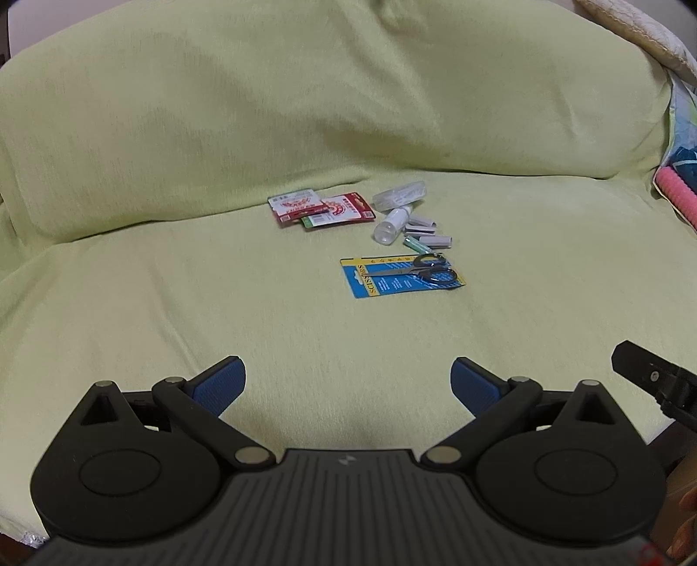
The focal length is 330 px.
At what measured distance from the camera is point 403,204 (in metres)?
0.502

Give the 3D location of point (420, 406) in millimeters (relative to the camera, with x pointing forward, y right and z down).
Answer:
(269, 57, 107)

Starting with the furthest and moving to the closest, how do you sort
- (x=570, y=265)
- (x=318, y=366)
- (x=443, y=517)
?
(x=570, y=265), (x=318, y=366), (x=443, y=517)

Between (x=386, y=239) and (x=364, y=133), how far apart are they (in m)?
0.214

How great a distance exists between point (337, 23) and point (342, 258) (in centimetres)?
38.2

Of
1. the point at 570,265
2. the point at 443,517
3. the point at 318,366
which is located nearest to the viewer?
the point at 443,517

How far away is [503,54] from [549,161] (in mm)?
277

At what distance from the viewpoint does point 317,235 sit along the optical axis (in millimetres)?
454

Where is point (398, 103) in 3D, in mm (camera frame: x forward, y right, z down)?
(496, 74, -315)

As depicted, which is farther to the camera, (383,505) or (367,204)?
(367,204)

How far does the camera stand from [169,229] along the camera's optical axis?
0.468m

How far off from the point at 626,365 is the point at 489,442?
112 mm

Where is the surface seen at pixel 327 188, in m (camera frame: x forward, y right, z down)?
(0.568, -0.051, -0.176)

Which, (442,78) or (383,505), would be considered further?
(442,78)

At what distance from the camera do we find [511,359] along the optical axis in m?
0.306

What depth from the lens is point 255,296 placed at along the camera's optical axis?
1.200ft

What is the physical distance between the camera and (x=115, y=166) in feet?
1.294

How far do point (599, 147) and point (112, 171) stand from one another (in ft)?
3.443

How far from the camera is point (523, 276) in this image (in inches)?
15.82

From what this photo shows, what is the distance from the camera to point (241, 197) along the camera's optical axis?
50.5 cm

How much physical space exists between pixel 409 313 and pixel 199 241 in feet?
1.054

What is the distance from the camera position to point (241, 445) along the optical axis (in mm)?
63

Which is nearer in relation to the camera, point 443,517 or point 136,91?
point 443,517
